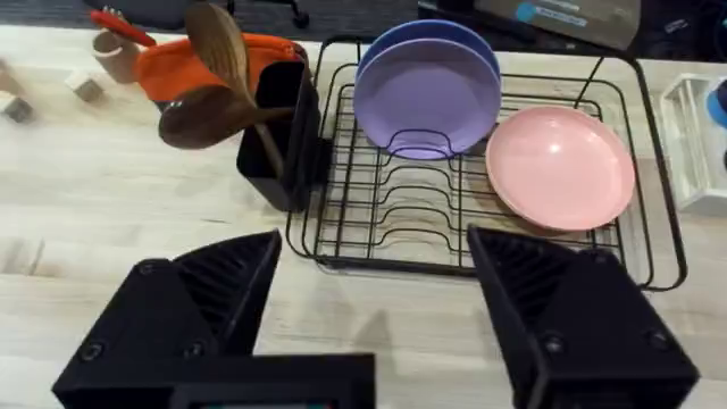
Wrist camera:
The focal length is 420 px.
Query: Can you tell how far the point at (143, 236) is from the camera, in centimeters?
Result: 52.8 cm
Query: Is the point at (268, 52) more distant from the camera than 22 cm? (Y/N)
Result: Y
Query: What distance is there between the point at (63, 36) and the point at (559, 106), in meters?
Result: 0.787 m
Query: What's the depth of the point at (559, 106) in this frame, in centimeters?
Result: 59.3 cm
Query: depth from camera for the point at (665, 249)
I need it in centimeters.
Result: 50.4 cm
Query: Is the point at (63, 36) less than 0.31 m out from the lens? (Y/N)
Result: N
